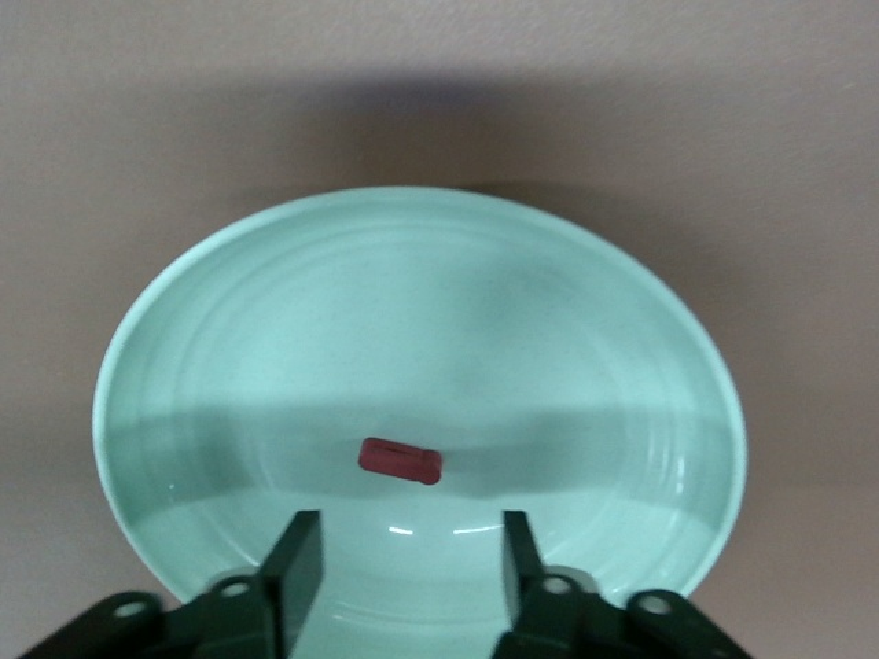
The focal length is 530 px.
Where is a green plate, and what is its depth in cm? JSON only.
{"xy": [206, 302], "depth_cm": 14.8}
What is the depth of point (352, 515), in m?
0.194
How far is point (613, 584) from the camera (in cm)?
19.3
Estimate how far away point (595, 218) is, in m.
0.149
